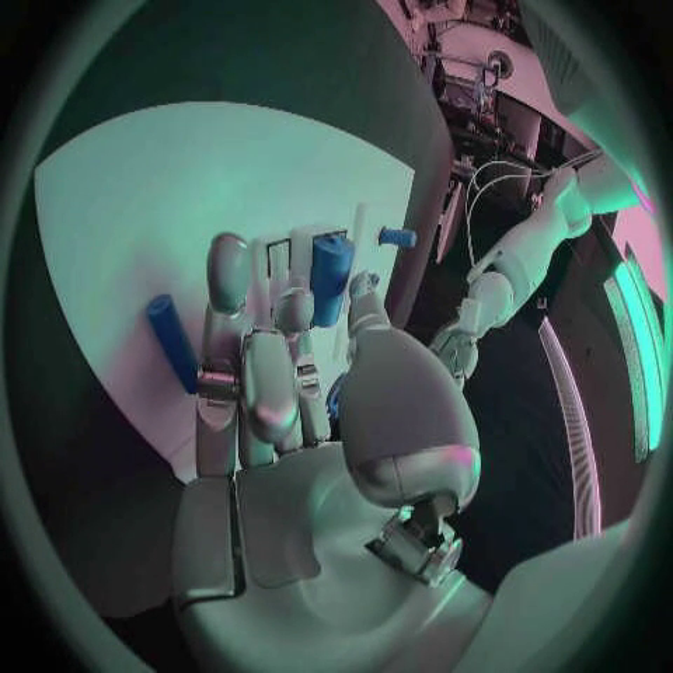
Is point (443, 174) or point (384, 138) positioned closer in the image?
point (384, 138)

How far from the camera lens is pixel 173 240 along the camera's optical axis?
6.9cm

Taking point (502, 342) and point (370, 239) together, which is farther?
point (502, 342)

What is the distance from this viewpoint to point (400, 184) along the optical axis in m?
0.23

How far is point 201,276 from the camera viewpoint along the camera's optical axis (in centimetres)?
8.9

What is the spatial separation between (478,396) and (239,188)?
5.216 feet

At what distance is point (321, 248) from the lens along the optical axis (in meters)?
0.12

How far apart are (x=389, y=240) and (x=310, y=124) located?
0.490ft

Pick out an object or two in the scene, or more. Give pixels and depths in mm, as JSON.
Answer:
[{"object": "blue cylinder", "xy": [331, 278], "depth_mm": 136}]

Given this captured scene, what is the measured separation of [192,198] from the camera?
0.225 ft

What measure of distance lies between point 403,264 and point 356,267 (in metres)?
0.21

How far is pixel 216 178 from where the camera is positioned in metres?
0.07

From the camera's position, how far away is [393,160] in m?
0.19

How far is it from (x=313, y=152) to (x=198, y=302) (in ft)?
0.37

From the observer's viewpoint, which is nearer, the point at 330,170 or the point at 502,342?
the point at 330,170

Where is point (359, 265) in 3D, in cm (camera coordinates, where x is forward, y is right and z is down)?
(21.7, 3.2, -6.6)

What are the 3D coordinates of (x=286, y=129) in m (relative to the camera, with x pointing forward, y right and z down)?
(0.088, -0.029, -0.102)

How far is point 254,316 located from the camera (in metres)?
0.13
